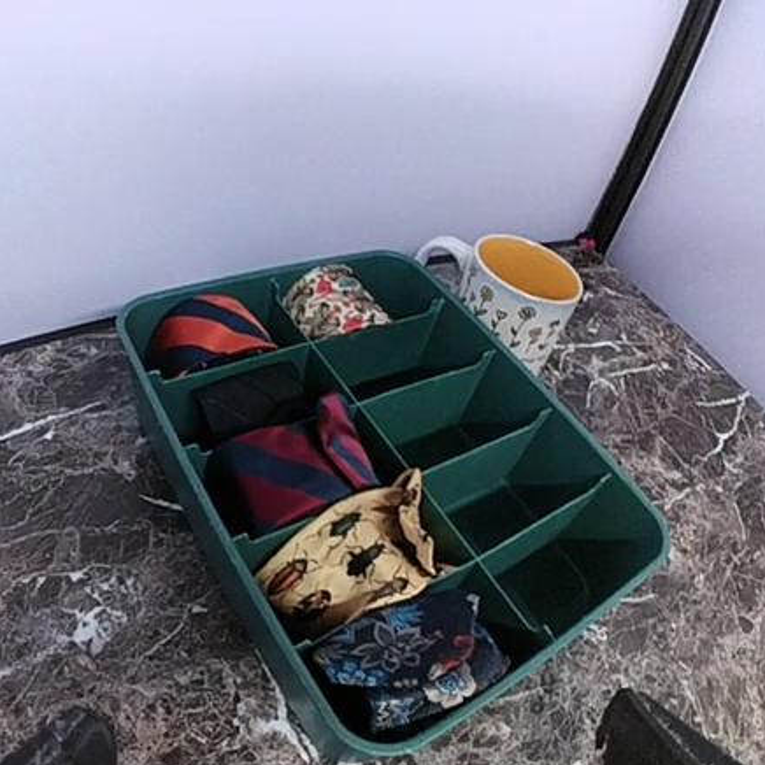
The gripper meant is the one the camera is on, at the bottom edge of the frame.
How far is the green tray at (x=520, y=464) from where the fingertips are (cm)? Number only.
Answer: 34.3
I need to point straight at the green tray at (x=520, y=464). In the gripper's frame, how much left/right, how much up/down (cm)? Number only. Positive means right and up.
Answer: 11.8, -10.6
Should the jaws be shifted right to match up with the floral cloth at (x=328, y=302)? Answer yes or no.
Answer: No.
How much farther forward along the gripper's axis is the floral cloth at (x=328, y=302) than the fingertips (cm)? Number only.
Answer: 34.7
